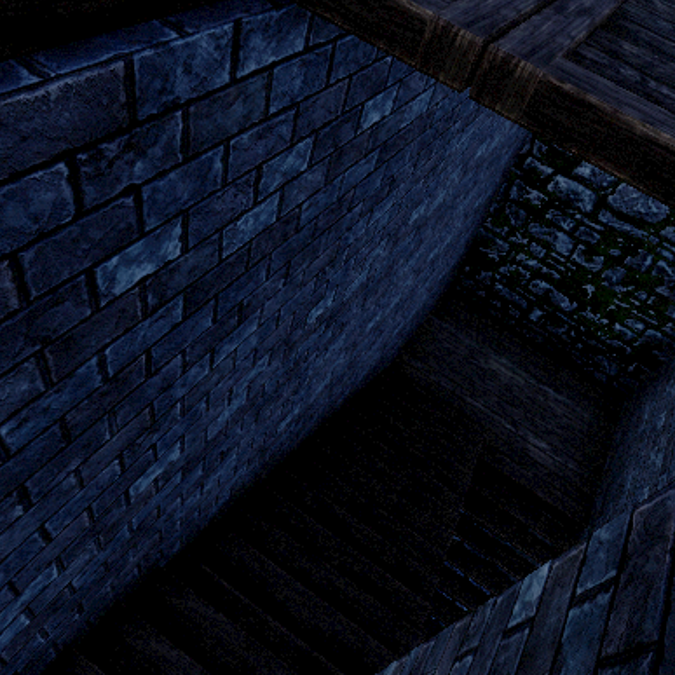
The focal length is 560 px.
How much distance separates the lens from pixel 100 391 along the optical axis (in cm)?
202

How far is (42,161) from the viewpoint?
49.5 inches

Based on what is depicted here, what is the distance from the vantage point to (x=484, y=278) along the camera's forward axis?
34.7 feet

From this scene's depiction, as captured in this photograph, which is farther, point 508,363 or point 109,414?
point 508,363

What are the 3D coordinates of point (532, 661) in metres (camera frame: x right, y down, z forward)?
(0.46, 0.75, 1.29)

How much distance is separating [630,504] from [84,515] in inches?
290

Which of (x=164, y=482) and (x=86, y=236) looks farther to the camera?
(x=164, y=482)

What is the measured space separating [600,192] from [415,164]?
5874 millimetres

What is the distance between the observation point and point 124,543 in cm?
316

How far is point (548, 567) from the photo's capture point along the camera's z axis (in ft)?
5.06

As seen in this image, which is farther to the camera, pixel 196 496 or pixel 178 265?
pixel 196 496

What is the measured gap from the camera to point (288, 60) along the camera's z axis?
5.95 feet

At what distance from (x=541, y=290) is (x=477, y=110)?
6.19m

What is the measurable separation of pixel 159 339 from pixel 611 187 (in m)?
8.15

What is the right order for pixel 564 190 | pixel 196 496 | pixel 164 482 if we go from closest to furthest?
pixel 164 482, pixel 196 496, pixel 564 190

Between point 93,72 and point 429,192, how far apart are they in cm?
381

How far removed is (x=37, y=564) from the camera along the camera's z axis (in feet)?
7.84

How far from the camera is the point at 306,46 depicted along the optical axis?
185 cm

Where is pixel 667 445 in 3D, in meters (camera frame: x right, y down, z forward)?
(4.60, 1.50, 7.51)

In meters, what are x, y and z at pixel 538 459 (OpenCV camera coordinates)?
(3.36, 2.02, 9.14)

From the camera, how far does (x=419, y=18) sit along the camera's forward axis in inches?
57.5

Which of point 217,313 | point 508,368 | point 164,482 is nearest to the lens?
point 217,313

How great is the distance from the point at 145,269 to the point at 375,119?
1.50 metres
